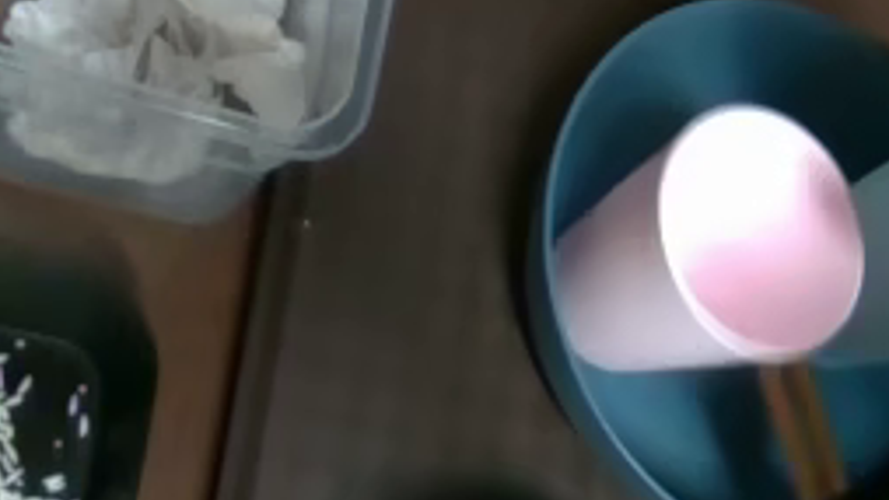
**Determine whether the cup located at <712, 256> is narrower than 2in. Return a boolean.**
false

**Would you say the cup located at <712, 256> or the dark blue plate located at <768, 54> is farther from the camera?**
dark blue plate

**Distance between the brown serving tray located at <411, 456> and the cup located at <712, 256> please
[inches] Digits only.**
4.5

